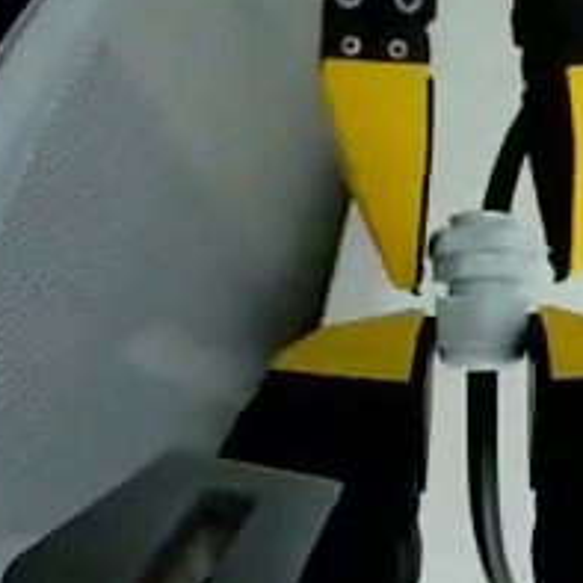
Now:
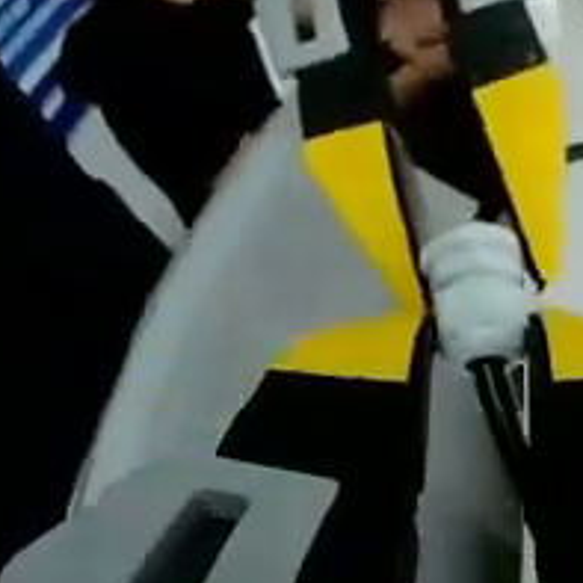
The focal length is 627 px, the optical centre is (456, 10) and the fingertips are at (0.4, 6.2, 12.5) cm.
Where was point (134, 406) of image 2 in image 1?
out of view
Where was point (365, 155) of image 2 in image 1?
[399, 99]
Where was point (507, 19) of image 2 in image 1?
out of view
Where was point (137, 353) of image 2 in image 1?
out of view
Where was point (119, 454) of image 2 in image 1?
out of view
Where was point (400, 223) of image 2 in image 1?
[419, 193]
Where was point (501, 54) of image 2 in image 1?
out of view
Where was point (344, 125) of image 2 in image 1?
[382, 56]
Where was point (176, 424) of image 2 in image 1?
[16, 187]
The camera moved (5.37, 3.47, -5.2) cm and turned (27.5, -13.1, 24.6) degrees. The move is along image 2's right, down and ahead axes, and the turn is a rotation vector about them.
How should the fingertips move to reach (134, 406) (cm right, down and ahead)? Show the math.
Match in image 1: out of view, so can't triangulate
Estimated depth ~ 20.7 cm
Right of the camera ~ -14.1 cm
Down from the camera ~ 17.4 cm
Offset = (right, down, depth) - fingertips = (-14.1, 17.4, 20.7) - (0.4, 6.2, 12.5) = (-14.5, 11.2, 8.2) cm
Between the fingers? no
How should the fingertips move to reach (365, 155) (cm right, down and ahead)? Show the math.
Match in image 1: (399, 99)
Lens distortion: small
Without the rotation = (399, 99) rotated by (-27.5, 13.1, -24.6) degrees = (673, 439)
Disparity in x = 673 - 365 = 308 px
Pixels from centre = 673 - 456 = 217 px
Depth = (focal length * move right - pixels from centre * move ahead) / disparity = (627 * 5.37 - 217 * (-5.2)) / 308 = (3366.99 - (-1128.4)) / 308 = 4495.39 / 308 = 14.6 cm
Right of the camera = (x - centre x) * depth / focal length = (365 - 456) * 14.6 / 627 = -2.1 cm
Down from the camera = (y - centre y) * depth / focal length = (155 - 10) * 14.6 / 627 = 3.4 cm
Offset = (right, down, depth) - fingertips = (-2.1, 3.4, 14.6) - (0.4, 6.2, 12.5) = (-2.5, -2.8, 2.1) cm
Between the fingers? no
